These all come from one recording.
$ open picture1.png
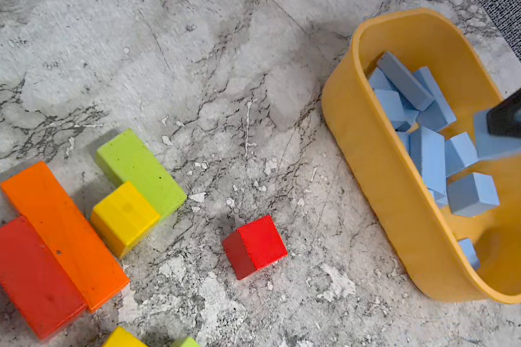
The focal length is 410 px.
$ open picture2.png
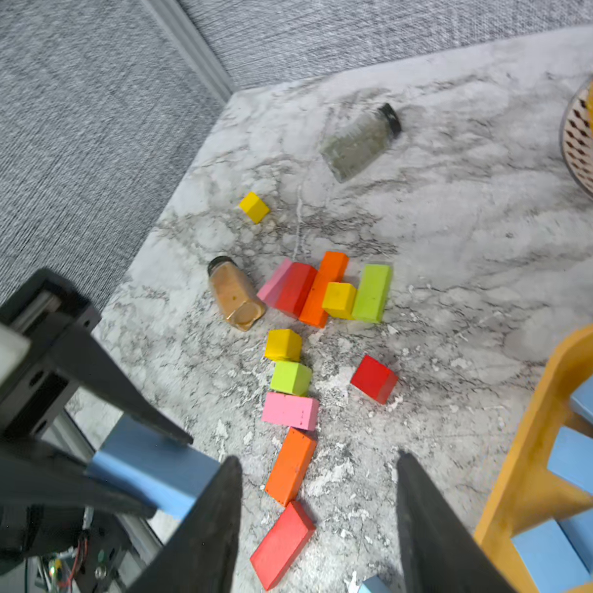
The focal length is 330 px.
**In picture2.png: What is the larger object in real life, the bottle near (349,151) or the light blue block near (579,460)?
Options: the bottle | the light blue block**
the bottle

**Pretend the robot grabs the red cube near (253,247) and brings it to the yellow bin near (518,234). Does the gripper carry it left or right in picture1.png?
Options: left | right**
right

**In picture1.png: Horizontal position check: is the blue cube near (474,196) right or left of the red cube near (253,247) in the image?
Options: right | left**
right

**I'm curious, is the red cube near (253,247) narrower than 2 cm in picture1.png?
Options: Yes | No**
No

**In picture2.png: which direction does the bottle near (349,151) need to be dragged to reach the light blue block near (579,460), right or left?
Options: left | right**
right

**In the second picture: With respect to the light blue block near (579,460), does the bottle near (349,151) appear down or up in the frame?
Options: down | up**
up

